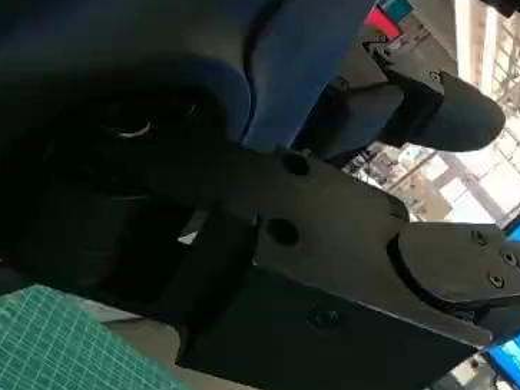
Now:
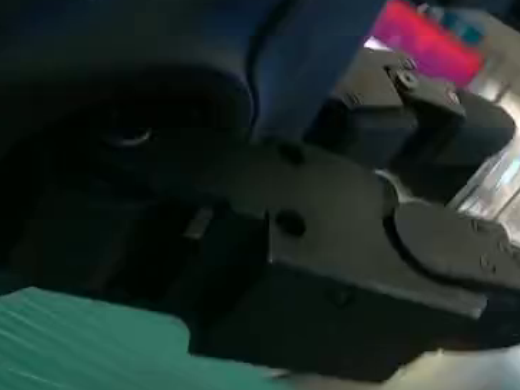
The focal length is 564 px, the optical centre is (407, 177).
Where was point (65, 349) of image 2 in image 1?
out of view
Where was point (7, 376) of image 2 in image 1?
out of view
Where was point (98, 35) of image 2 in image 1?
on the gripper
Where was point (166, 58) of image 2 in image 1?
on the gripper
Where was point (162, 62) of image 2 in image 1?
on the gripper
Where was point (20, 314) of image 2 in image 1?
out of view
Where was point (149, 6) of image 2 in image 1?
on the gripper
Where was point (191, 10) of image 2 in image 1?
on the gripper
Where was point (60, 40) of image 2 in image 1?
on the gripper
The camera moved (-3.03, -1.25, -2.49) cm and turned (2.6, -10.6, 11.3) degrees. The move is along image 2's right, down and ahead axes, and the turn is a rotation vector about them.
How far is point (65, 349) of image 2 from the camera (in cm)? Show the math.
Match in image 1: out of view, so can't triangulate
Depth: about 34.5 cm
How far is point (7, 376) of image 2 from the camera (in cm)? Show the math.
Match in image 1: out of view, so can't triangulate
Depth: about 29.8 cm
